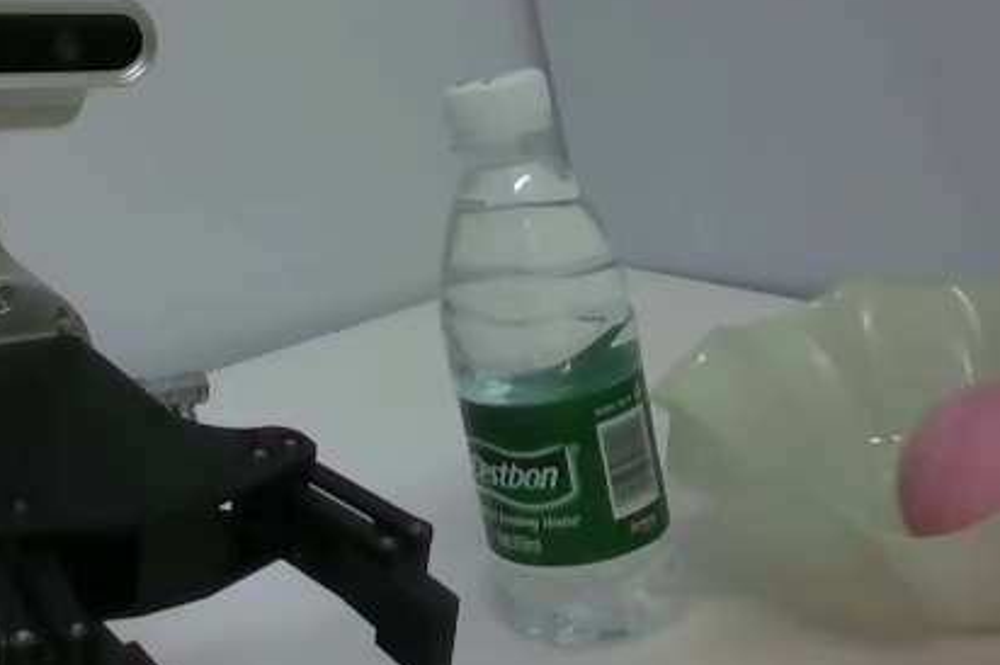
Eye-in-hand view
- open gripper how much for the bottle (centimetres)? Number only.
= 5.7
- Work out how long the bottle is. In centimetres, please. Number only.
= 17.5
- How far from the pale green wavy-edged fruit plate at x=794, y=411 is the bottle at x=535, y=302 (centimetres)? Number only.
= 14.3
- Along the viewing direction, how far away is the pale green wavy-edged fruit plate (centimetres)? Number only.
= 52.6
